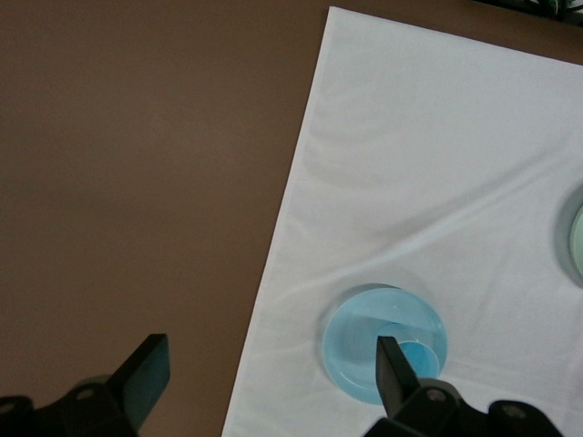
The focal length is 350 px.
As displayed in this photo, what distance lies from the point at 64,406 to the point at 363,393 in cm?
52.1

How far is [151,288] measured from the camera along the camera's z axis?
1.779 feet

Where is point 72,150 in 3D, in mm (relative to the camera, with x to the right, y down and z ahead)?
(-331, -107, 522)

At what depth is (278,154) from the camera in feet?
1.681

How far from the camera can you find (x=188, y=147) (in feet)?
1.691

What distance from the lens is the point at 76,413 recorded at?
9.6 cm

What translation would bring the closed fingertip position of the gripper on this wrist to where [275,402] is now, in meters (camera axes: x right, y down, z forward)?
(-0.019, 0.224, 0.393)

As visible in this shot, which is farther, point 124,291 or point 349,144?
point 124,291

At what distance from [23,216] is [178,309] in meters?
0.277

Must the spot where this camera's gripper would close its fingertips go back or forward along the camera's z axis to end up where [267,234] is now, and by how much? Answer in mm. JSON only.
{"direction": "forward", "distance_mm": 362}

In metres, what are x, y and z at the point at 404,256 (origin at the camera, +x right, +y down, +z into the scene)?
(0.164, 0.050, 0.523)

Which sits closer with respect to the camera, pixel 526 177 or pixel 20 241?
pixel 526 177

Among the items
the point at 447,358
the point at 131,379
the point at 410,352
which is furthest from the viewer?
the point at 447,358

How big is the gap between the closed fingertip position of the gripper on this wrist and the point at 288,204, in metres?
0.367

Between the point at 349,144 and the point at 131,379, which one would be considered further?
the point at 349,144

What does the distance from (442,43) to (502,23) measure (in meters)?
0.084

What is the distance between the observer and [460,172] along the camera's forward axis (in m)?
0.506

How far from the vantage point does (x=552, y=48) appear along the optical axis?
0.483 m

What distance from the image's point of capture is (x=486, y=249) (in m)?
0.518

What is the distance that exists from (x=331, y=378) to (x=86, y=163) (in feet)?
1.628

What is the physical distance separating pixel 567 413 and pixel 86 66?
892 mm

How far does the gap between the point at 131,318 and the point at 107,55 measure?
393 mm

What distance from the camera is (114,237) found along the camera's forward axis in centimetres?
53.5

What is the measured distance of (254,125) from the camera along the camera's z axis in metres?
0.509

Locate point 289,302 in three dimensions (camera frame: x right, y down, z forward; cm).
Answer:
(-0.8, 12.2, 53.7)

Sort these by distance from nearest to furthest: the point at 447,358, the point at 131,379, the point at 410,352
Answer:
the point at 131,379
the point at 410,352
the point at 447,358

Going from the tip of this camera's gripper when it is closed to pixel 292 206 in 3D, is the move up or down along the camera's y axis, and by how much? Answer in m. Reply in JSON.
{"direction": "up", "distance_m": 0.086}
